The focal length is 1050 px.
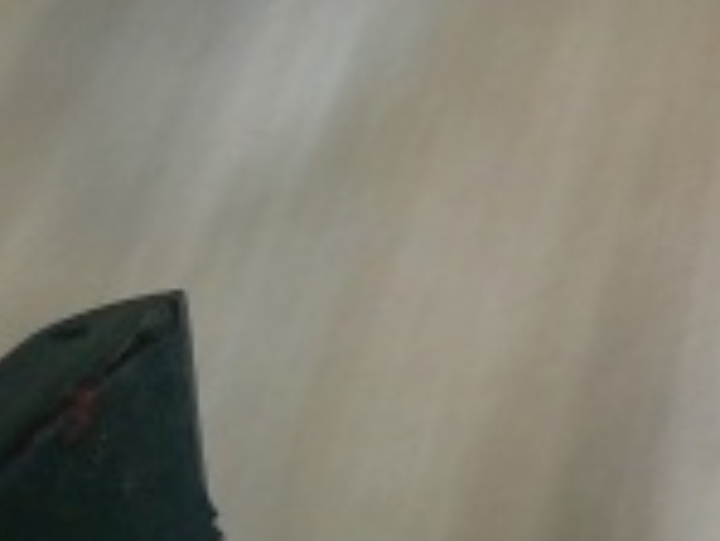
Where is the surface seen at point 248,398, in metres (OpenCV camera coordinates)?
(-0.021, 0.025, 0.214)

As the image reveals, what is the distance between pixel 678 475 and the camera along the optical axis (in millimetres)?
196

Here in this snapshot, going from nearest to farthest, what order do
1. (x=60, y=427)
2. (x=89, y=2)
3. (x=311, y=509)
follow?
(x=60, y=427) < (x=311, y=509) < (x=89, y=2)

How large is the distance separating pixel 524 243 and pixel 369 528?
0.216 feet

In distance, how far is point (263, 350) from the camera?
0.217 m

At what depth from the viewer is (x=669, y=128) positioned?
0.223m

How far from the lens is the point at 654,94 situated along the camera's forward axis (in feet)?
0.744

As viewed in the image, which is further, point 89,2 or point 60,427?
point 89,2

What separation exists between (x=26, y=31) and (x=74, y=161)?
3.5 cm

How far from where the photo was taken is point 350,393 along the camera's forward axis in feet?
0.694

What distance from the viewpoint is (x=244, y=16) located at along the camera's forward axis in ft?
0.810

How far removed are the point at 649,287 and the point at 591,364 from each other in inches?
0.82

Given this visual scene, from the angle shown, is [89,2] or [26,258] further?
[89,2]

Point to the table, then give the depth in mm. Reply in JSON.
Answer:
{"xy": [553, 142], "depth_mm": 225}

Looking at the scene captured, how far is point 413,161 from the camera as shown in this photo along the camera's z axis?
0.228 metres

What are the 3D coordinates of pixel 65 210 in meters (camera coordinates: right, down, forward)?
(-0.060, -0.012, 0.235)

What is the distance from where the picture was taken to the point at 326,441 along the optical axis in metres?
0.209
